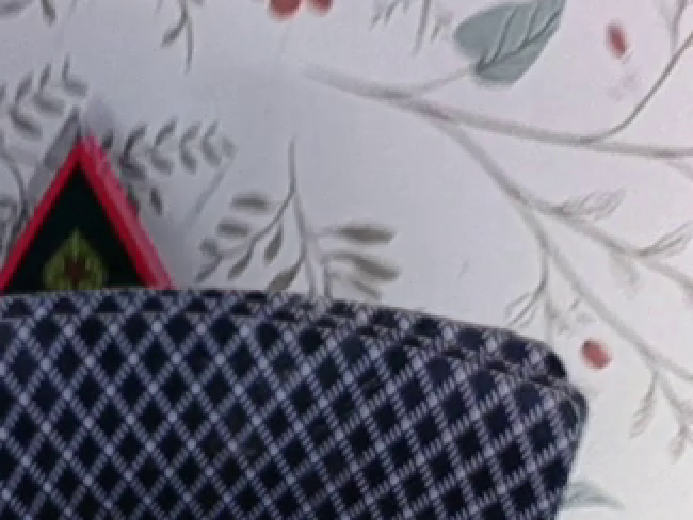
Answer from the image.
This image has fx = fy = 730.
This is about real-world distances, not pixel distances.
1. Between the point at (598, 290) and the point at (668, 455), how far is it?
About 0.044 m.
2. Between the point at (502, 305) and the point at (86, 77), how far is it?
About 0.096 m.
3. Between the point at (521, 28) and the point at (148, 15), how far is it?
About 0.079 m.
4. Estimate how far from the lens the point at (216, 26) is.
About 0.140 m.
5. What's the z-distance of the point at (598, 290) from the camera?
About 0.154 m.
